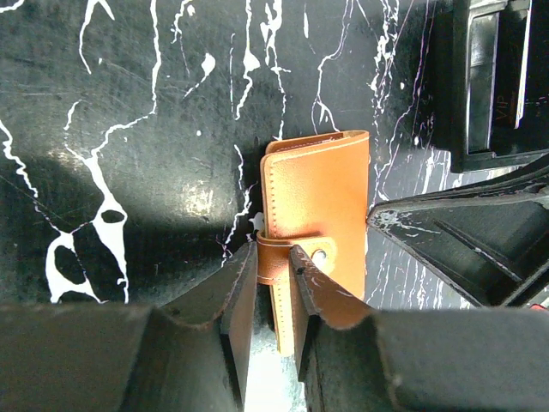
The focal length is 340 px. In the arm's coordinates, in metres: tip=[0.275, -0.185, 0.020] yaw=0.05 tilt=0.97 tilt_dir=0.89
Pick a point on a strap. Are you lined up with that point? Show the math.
Strap: pixel (273, 251)
Where the gripper would land if it went straight down: (271, 252)
Offset right in the image ≈ 0.000 m
Offset up in the image ≈ 0.001 m
Image right, in the arm's axes = (cos(yaw), sin(yaw)) = (cos(0.05), sin(0.05)) = (0.999, 0.050)
Image up, in the arm's axes = (-sin(yaw), cos(yaw)) = (-0.050, 0.999)
Move = offset right · image right + offset up · image up = 0.000 · (0.999, 0.050) + 0.001 · (-0.050, 0.999) = (0.000, 0.001) m
New position = tip + move = (0.275, -0.185) + (0.000, 0.001) = (0.275, -0.184) m
Distance to move = √(0.000² + 0.001²) = 0.001 m
Lined up (within 0.02 m)? 0.001 < 0.02, so yes
